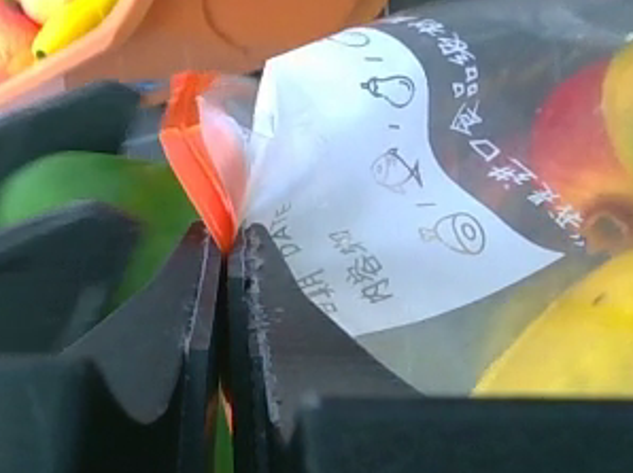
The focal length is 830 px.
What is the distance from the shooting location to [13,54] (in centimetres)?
58.4

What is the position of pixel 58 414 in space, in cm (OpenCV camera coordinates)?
(-1.1, 0.7, 3.5)

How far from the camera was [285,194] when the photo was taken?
144mm

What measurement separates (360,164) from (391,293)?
0.98 inches

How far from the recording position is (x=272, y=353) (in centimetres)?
8.6

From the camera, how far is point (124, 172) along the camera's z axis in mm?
190

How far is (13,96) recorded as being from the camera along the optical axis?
471mm

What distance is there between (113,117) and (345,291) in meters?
0.082

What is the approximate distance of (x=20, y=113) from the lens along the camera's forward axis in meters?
0.197

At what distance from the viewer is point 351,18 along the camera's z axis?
17.83 inches

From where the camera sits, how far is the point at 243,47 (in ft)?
1.429

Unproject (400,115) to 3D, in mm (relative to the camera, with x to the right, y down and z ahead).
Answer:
(16, -23, 159)

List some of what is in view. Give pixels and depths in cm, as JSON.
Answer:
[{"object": "zipper", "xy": [204, 160], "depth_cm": 13.1}]

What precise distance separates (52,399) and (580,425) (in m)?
0.022
